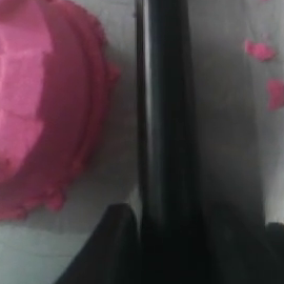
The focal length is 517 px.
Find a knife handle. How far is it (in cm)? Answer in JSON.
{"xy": [168, 163], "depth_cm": 12.2}
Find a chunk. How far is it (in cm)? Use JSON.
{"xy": [10, 100], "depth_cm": 12.0}
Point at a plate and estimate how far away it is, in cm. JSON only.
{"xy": [231, 126], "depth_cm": 15.2}
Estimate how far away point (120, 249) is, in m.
0.097
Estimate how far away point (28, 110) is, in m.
0.120
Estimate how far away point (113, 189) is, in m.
0.151
